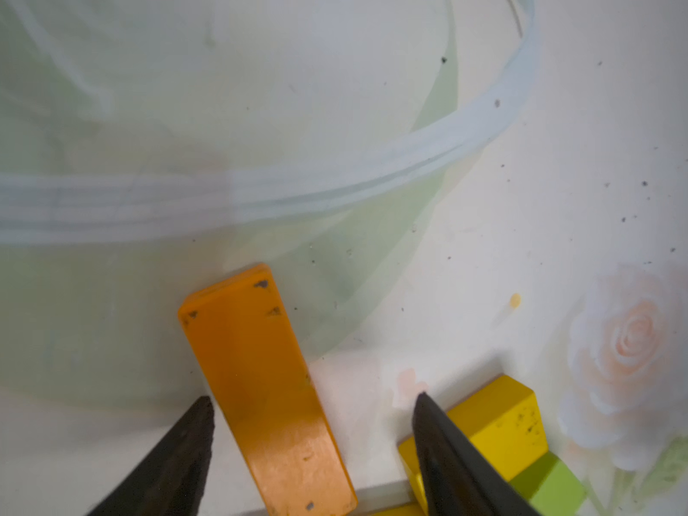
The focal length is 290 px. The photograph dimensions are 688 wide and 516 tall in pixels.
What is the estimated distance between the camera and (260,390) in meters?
0.09

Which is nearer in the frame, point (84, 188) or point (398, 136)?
point (84, 188)

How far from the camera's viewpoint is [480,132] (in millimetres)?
126

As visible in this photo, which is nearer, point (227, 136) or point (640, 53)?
point (227, 136)

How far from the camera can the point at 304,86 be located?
9.9cm

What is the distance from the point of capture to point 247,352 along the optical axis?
8.9 cm

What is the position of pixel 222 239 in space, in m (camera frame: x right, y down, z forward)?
(-0.042, -0.006, 0.096)

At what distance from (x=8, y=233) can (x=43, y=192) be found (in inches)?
0.58

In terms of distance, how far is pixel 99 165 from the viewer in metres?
0.08

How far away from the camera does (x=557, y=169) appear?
14.3cm

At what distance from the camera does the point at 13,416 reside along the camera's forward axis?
8.2 cm

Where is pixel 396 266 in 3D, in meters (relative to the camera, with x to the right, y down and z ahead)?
(0.020, 0.003, 0.121)

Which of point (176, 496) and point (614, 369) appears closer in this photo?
point (176, 496)

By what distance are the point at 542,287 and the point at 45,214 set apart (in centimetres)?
19.9

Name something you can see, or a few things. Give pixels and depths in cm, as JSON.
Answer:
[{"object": "green block", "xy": [552, 489], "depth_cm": 14.8}, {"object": "table mat", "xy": [493, 222], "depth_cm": 13.4}, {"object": "orange block", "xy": [258, 384], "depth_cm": 9.2}, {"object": "yellow block", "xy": [502, 425], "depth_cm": 13.4}]

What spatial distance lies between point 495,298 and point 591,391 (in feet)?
0.28

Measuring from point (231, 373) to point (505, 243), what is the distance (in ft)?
0.41

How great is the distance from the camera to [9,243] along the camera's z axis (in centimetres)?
7.6
